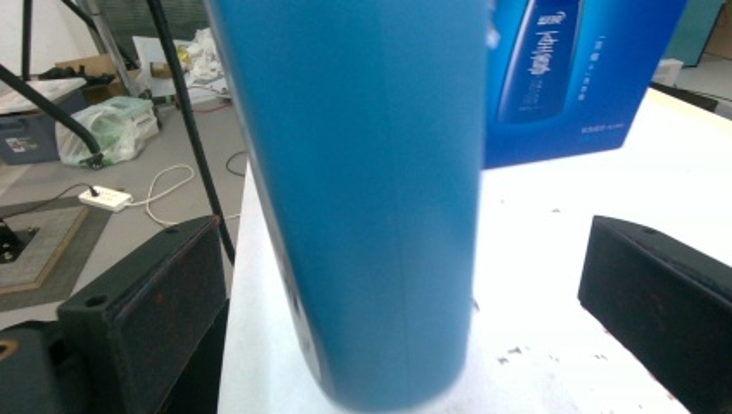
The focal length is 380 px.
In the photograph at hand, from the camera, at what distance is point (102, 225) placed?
2.094 m

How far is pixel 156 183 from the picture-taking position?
8.023ft

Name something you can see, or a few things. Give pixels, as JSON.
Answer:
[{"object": "bottle", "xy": [363, 173]}]

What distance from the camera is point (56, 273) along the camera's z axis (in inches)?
70.31

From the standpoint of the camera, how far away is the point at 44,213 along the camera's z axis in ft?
7.459

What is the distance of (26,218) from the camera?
2.252 m

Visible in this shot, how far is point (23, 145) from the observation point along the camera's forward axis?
3.136 meters

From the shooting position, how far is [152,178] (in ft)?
8.229

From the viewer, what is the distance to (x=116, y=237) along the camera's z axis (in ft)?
6.506
